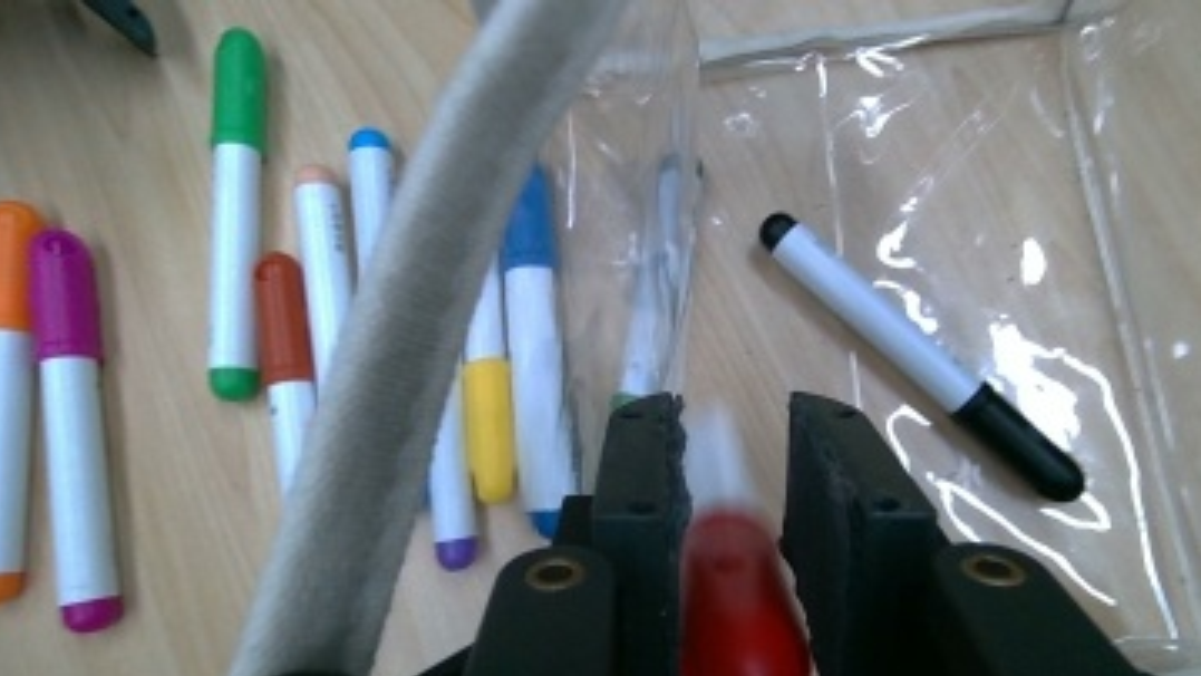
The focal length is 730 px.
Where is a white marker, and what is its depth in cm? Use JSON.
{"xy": [811, 262], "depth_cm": 24.5}
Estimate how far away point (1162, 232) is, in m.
0.262
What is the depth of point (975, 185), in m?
0.265
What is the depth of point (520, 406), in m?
0.237
